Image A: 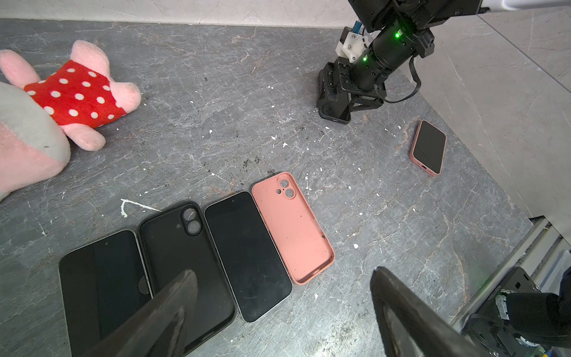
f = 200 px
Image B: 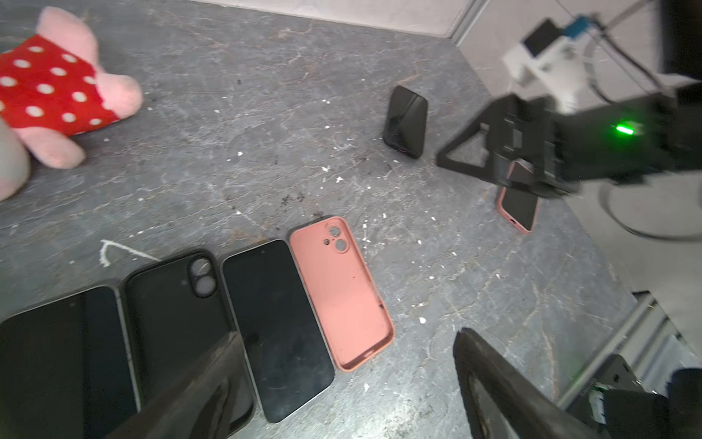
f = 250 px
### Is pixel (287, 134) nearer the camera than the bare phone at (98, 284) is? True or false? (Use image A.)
False.

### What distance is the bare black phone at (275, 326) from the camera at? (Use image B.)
24.4 centimetres.

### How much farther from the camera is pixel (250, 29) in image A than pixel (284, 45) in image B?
8.6 centimetres.

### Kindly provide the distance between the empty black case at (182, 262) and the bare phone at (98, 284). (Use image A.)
8.1 centimetres.

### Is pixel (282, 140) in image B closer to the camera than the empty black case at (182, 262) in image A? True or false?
False.

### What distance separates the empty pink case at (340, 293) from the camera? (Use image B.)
28.1 centimetres.

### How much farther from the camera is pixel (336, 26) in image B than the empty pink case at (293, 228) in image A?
21.4 centimetres.

